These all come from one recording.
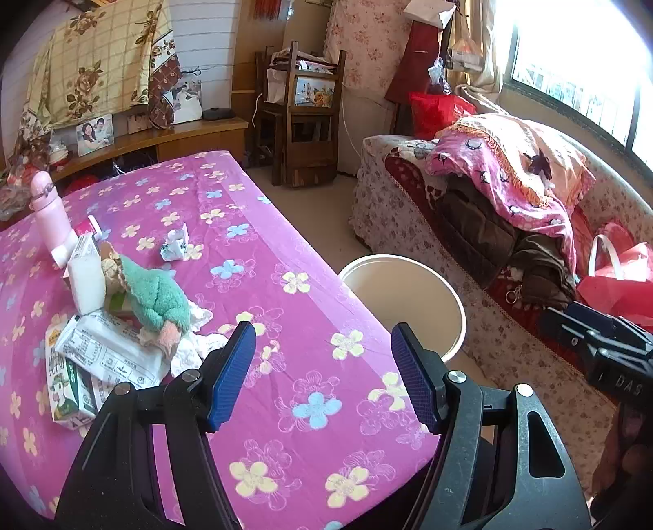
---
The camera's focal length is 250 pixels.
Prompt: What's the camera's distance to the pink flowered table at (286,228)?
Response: Somewhere near 40.7 cm.

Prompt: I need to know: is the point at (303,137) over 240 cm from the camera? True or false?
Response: False

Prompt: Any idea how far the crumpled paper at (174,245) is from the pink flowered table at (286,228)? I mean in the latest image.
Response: It comes to 18.0 cm.

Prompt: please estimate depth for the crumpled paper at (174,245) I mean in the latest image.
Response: That's 30.2 cm.

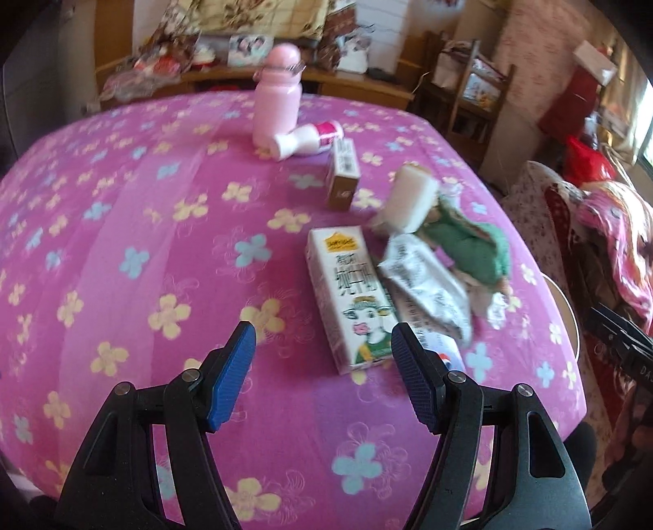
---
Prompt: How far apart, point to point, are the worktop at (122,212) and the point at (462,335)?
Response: It comes to 39.5 cm.

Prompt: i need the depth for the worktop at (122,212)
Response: 23.4 cm, roughly.

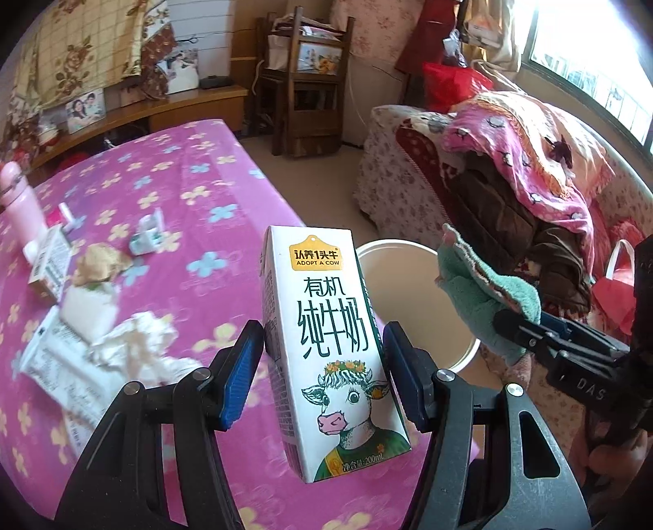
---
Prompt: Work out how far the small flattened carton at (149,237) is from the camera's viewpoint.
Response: Its depth is about 23.4 cm.

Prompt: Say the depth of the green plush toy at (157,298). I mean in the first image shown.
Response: 19.1 cm, roughly.

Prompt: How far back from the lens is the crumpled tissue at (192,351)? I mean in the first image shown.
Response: Roughly 20.4 cm from the viewpoint.

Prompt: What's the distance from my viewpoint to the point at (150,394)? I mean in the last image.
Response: 6.4 cm, roughly.

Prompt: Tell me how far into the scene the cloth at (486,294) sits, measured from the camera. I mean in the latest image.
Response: About 15.3 cm.

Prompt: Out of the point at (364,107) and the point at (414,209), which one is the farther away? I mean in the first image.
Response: Farther: the point at (364,107)

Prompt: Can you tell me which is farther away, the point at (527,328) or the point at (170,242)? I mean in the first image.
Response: The more distant is the point at (527,328).

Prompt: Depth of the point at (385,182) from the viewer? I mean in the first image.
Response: Close to 85.7 cm.

